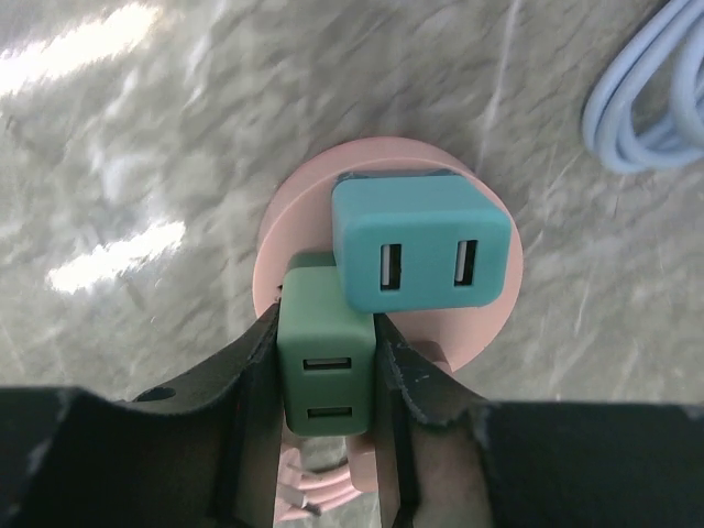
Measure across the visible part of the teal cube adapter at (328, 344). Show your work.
Actual span ≈ 2.4 cm
Opposite edges: (277, 344), (375, 344)
Span in pixels = 375 - 277 = 98 px
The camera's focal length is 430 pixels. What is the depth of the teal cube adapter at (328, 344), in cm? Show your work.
Depth = focal length × actual span / span in pixels = 430 × 2.4 / 98 = 10.5 cm
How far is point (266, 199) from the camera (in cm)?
16.7
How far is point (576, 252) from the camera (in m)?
0.212
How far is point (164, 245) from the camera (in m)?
0.167
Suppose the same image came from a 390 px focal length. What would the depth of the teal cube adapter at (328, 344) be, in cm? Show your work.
Depth = focal length × actual span / span in pixels = 390 × 2.4 / 98 = 9.6 cm
